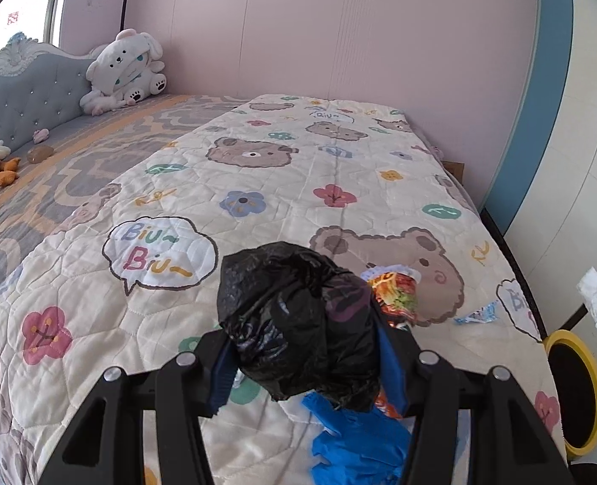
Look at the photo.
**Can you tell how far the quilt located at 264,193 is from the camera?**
19 in

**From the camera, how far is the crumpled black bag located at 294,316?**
3 in

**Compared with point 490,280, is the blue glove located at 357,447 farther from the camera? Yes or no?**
no

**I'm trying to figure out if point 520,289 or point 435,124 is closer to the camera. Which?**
point 520,289

